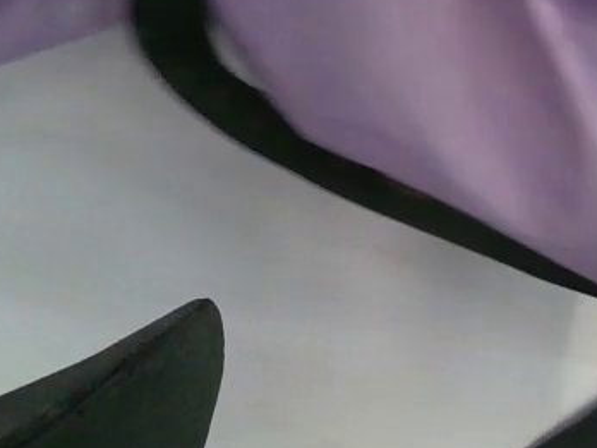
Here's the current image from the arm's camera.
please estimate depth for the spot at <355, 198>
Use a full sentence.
The estimated depth of the spot at <355, 198> from the camera is 18.3 centimetres.
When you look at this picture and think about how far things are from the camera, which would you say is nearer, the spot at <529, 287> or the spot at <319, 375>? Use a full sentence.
In this photo, of the spot at <529, 287> and the spot at <319, 375>, the one closer to the camera is the spot at <529, 287>.
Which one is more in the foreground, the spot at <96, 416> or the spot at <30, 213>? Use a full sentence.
Looking at the spot at <96, 416> and the spot at <30, 213>, what sits nearer the lens is the spot at <96, 416>.
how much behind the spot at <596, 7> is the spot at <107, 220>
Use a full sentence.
Depth-wise, the spot at <107, 220> exceeds the spot at <596, 7> by 10.3 centimetres.
